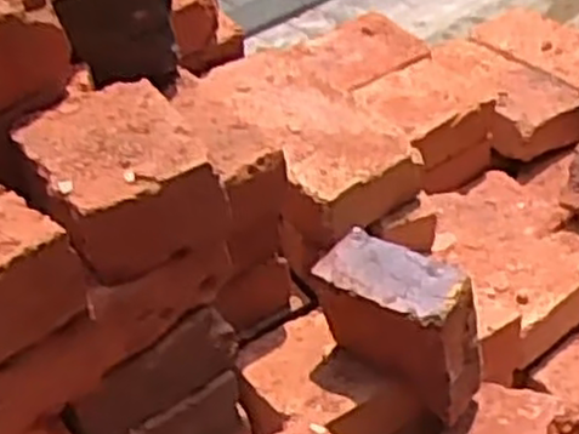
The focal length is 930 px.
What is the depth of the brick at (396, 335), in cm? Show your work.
Opposite edges: (314, 263), (480, 385)
Actual size ≈ 13.4 cm
Size in pixels = √((480 - 314)² + (385 - 263)²) = 206 px
Distance from the camera = focal length · actual size / size in pixels = 930 · 13.4 / 206 = 60.5 cm
